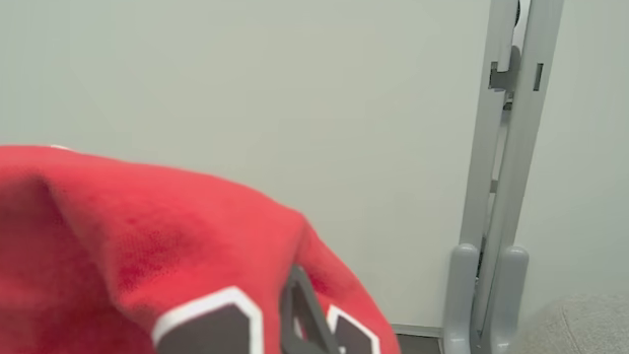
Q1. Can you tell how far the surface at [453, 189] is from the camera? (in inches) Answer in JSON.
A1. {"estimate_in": 30.0}

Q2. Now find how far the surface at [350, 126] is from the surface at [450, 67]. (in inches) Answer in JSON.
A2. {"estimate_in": 6.0}

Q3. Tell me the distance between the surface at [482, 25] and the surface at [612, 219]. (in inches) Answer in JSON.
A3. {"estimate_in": 12.9}

